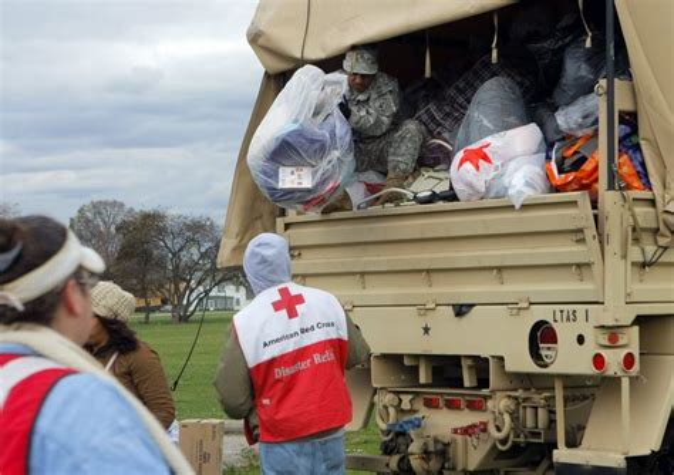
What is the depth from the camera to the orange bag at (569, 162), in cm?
660.5
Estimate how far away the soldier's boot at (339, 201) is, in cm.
757.2
